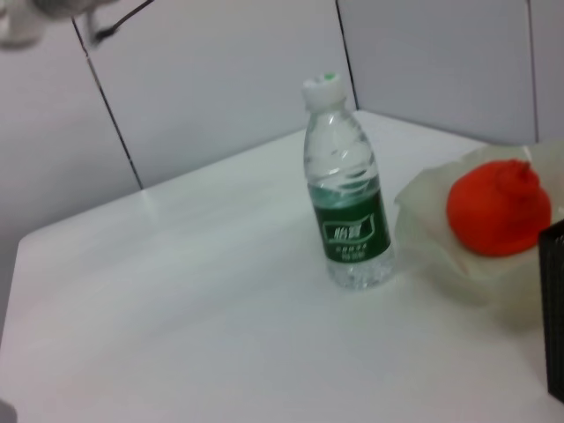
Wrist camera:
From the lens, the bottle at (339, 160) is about 41.9 cm away.
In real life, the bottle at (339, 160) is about 18.1 cm long.
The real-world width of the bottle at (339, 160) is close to 5.8 cm.
